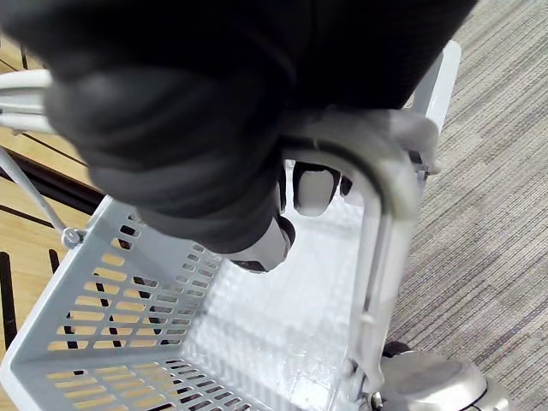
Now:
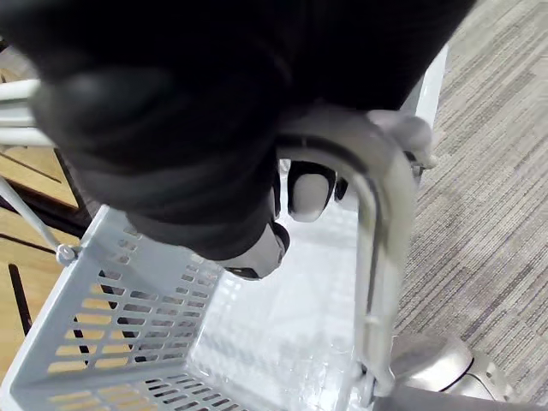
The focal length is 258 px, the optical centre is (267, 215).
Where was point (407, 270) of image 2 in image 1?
[427, 282]
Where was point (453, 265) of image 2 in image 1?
[478, 281]
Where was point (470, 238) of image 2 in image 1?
[499, 255]
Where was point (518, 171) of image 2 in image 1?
out of view
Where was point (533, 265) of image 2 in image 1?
out of view
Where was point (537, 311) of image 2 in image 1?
out of view
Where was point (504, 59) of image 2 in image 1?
out of view
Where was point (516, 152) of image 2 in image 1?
out of view
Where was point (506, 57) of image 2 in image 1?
out of view
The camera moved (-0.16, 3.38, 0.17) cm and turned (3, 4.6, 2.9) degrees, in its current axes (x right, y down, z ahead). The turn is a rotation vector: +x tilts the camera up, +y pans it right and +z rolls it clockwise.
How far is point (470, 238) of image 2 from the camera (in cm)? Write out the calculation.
In image 1: (499, 255)
Lens distortion: small
Corrected for the turn = (499, 255) rotated by (-3, -4.6, -2.9) degrees = (468, 255)
Disparity in y = 255 − 238 = 17 px
Pixels from centre = 255 − 215 = 40 px
Depth = (focal length × move down − pixels from centre × move ahead) ÷ disparity = (258 × 3.38 − 40 × 0.17) ÷ 17 = (872.04 − 6.8) ÷ 17 = 865.24 ÷ 17 = 50.9 cm
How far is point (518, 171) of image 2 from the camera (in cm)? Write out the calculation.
In image 1: out of view, so can't triangulate
Depth ≈ 51.5 cm
